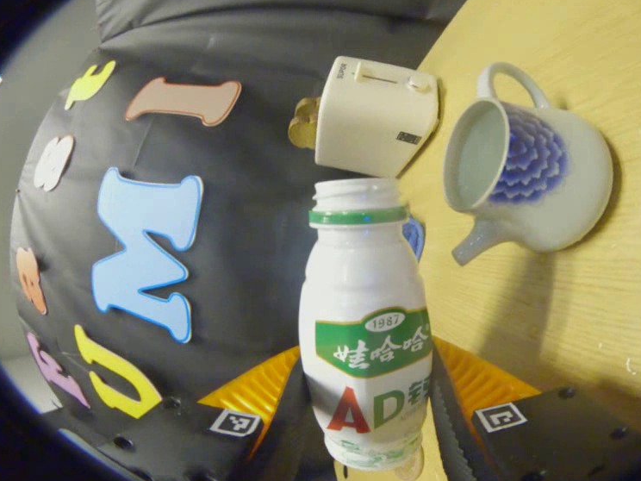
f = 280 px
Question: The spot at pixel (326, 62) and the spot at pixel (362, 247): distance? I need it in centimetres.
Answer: Approximately 64.2 centimeters.

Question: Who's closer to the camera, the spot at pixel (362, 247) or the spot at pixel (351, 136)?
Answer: The spot at pixel (362, 247).

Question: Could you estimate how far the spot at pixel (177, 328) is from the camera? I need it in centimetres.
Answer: Approximately 51.6 centimeters.

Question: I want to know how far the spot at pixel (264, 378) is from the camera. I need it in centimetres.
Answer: Approximately 10.4 centimeters.

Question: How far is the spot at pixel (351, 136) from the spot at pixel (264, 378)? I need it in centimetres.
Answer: Approximately 34.0 centimeters.

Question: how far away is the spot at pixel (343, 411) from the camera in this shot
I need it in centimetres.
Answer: Approximately 9.7 centimeters.

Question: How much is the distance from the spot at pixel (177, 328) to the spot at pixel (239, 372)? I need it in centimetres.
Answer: Approximately 16.8 centimeters.

